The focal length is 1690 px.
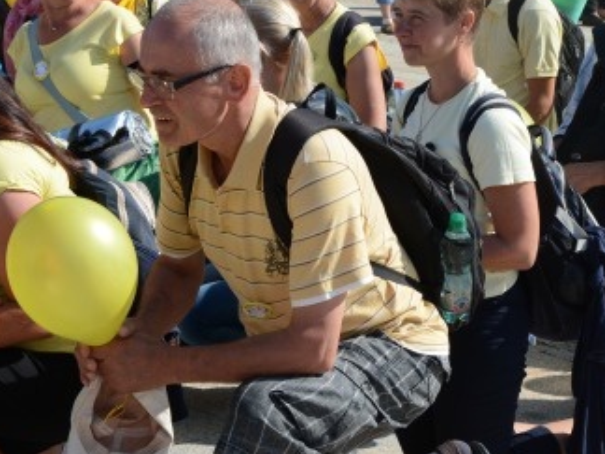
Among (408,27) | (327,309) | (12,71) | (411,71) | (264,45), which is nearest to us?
(327,309)

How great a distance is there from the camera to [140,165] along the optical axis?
5762 mm

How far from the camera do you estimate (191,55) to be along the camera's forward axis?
3632 millimetres

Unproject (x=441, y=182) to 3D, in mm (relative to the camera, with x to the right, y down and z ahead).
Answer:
(331, -106, 4017)

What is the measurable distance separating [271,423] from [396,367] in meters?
0.39

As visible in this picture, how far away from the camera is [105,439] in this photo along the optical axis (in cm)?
398

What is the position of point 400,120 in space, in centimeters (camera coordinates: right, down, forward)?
(29, -31, 493)

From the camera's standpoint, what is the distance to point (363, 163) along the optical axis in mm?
3763

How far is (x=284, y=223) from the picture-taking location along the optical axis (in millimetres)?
3710

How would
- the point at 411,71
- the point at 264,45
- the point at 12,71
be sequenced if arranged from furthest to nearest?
the point at 411,71, the point at 12,71, the point at 264,45

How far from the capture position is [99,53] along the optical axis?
6129 mm

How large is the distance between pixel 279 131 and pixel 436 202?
0.47 meters

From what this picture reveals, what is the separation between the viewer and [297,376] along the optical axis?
374cm

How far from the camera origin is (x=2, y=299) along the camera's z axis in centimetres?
435

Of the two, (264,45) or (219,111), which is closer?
(219,111)

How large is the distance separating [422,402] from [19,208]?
108 cm

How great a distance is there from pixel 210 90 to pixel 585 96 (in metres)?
2.19

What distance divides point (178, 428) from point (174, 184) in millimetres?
1814

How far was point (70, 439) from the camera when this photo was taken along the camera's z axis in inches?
157

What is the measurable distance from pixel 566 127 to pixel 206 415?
158 centimetres

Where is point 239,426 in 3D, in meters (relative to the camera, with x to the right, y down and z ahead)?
(-0.13, 0.43, 3.71)
